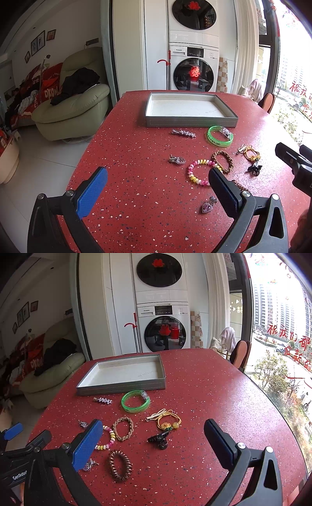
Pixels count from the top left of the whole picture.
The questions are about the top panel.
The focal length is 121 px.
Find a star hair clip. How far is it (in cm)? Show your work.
Pixel: (184, 133)
Edge pixels: (172, 130), (195, 135)
Size in the image = sqrt((195 - 172)**2 + (135 - 130)**2) = 24 px
Physical size ~ 6.2 cm
Depth = focal length * physical size / size in the image = 121 * 6.2 / 24 = 31.3 cm
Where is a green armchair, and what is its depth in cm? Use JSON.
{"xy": [74, 111], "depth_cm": 84.1}
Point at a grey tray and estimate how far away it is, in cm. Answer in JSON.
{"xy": [191, 122], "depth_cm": 32.4}
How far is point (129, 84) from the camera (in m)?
1.076
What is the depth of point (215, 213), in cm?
14.6
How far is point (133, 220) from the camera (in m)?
0.147
